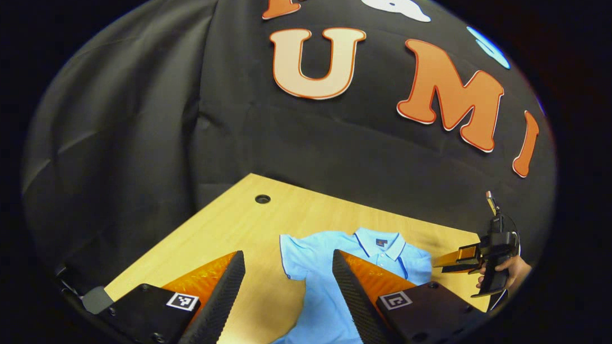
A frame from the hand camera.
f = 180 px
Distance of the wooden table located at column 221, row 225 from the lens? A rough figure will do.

It's roughly 49 cm from the lens.

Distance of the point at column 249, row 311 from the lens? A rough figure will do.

It's roughly 25 cm from the lens.

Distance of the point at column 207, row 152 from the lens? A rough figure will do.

It's roughly 67 cm from the lens.

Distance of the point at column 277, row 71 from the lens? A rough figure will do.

It's roughly 53 cm from the lens.

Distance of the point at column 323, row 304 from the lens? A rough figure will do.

It's roughly 29 cm from the lens.

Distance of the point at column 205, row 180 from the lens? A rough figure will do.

It's roughly 72 cm from the lens.

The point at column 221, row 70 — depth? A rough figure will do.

Somewhere near 54 cm.

